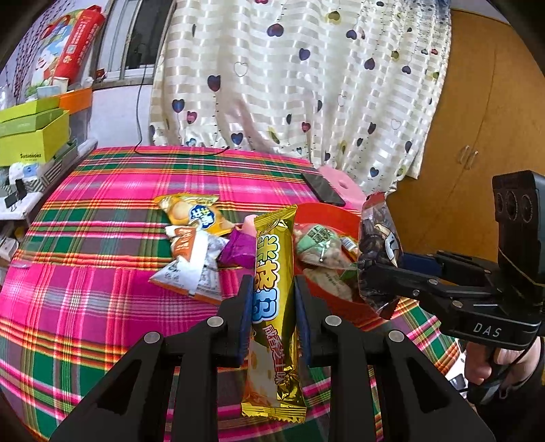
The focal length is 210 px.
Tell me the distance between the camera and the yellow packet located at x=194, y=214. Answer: 27.5 cm
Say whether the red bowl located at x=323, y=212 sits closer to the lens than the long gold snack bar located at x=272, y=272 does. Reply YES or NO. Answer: NO
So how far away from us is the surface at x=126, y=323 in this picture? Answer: 17.2 cm
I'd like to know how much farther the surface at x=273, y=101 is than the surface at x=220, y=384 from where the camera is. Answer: 48.7 cm
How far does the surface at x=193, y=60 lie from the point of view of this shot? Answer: 48.3 cm
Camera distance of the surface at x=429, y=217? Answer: 82.8 cm
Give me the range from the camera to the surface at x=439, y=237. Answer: 77.4 cm
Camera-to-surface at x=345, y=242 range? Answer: 35.2 cm
